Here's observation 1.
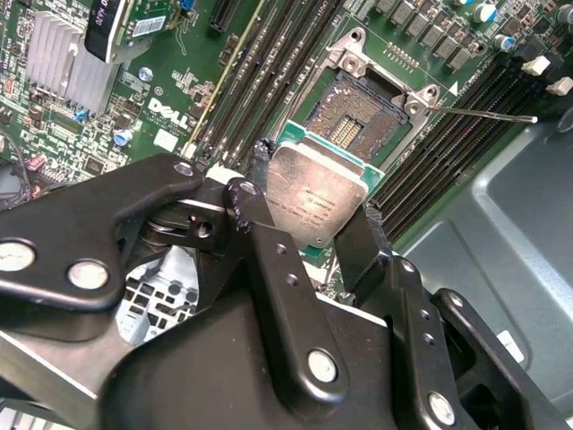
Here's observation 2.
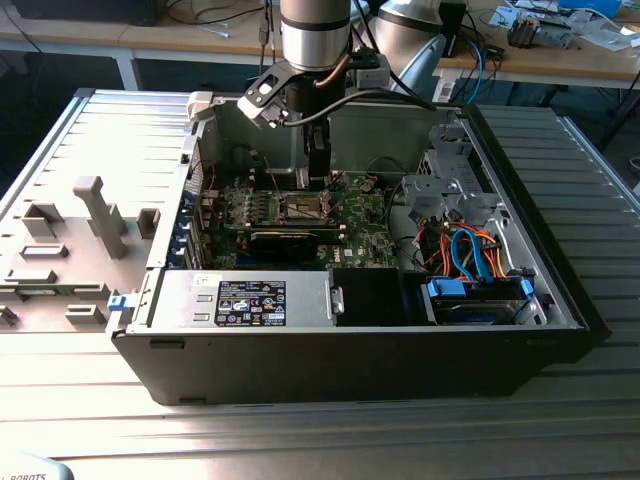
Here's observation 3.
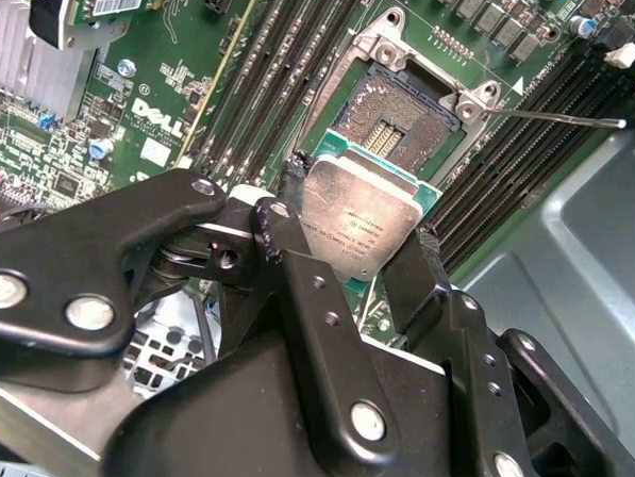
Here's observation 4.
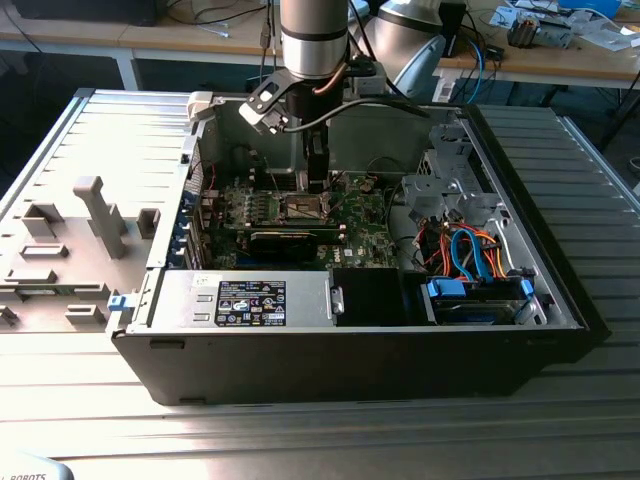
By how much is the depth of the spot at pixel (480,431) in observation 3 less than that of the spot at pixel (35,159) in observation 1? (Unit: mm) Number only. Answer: 164
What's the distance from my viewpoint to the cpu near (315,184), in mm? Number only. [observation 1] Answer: 132
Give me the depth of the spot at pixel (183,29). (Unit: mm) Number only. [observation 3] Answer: 187
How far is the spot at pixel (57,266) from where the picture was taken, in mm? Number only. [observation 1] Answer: 61
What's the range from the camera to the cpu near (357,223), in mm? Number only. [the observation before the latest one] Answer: 139
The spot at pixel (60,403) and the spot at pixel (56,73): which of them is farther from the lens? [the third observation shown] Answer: spot at pixel (56,73)
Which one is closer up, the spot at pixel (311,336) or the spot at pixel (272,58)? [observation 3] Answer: spot at pixel (311,336)
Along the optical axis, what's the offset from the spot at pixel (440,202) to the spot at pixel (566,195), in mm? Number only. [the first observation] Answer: -67
